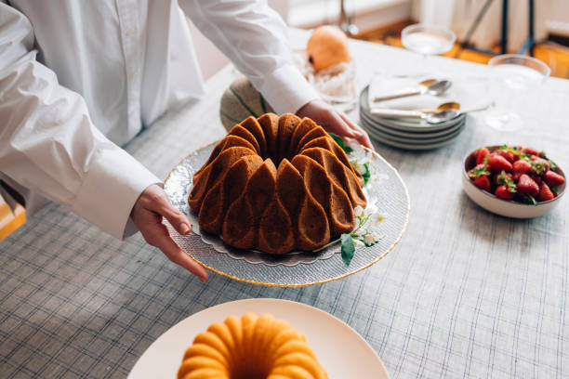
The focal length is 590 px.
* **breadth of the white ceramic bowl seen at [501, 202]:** 5.8 inches
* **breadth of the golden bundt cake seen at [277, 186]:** 9.2 inches
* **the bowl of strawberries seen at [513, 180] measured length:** 6.4 inches
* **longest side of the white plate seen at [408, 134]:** 7.1 inches
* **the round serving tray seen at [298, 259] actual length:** 12.3 inches
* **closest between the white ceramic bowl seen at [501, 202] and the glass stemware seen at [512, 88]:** The white ceramic bowl
